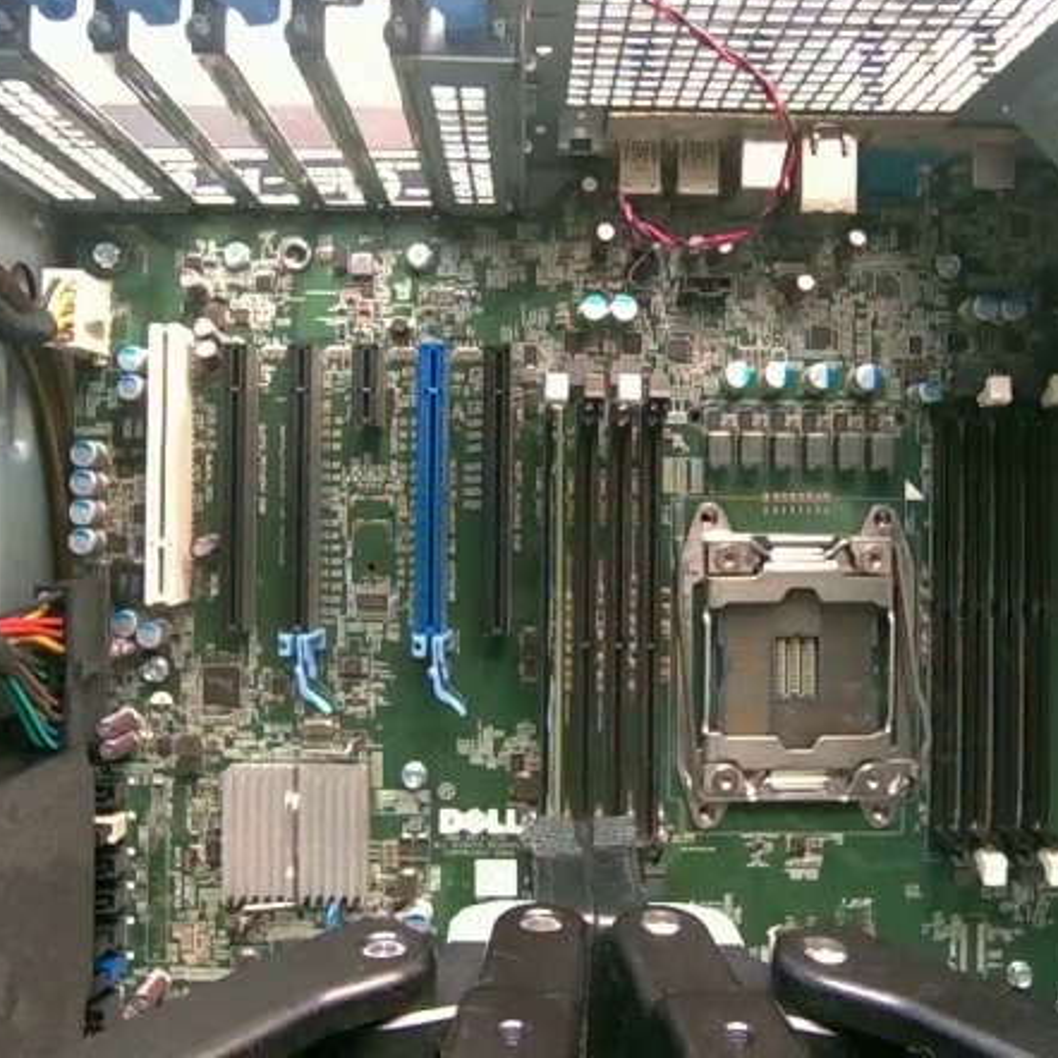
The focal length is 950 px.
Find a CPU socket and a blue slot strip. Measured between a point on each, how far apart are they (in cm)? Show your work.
CPU socket: pixel (793, 712), depth ≈ 30.2 cm
Blue slot strip: pixel (432, 640), depth ≈ 29.0 cm
Offset across the image ≈ 11.7 cm
Depth offset = 30.2 - 29.0 = 1.2 cm
Total distance = √(offset across the image² + depth offset²) = √(11.7² + 1.2²) = 11.8 cm
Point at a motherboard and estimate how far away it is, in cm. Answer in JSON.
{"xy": [496, 525], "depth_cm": 30.0}
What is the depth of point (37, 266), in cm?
29.5
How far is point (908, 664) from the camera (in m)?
0.30
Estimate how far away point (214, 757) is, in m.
0.30
